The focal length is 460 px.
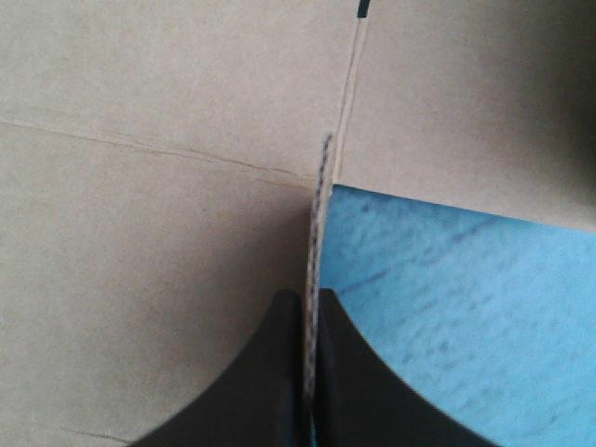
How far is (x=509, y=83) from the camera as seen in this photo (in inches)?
7.34

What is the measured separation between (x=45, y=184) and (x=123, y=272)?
46 millimetres

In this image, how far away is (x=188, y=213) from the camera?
18.3cm

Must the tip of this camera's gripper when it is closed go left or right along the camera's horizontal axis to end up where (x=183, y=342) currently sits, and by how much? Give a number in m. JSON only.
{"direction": "left", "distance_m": 0.046}

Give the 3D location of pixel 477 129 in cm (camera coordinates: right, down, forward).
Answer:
(7.3, -2.9, 18.6)

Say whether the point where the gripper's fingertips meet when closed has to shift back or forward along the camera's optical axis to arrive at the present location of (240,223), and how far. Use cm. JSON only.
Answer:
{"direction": "forward", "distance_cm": 6.1}

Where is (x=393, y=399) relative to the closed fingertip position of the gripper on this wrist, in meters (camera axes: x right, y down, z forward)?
(0.013, -0.002, -0.051)

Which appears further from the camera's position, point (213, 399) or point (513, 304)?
point (513, 304)

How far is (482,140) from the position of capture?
186mm

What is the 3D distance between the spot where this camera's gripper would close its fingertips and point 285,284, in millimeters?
61

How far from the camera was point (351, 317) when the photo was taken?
187mm

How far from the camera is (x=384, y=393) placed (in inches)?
2.89

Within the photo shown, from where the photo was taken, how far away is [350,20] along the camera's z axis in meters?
0.184

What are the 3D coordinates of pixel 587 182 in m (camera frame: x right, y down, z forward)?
(0.117, -0.008, 0.188)

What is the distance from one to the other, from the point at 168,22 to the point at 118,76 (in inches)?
1.13

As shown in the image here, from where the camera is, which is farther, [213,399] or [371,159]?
[371,159]

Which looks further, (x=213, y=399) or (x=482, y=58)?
(x=482, y=58)

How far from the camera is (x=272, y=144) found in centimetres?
18.4

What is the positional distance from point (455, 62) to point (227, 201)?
0.351 feet

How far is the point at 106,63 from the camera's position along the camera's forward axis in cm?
18.1

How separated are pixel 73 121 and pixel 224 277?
3.36 inches

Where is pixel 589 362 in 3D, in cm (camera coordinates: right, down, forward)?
(12.0, 6.6, 19.1)

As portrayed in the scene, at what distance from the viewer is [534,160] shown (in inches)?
7.36

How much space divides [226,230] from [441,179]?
0.089 m

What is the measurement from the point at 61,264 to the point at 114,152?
4.8 centimetres
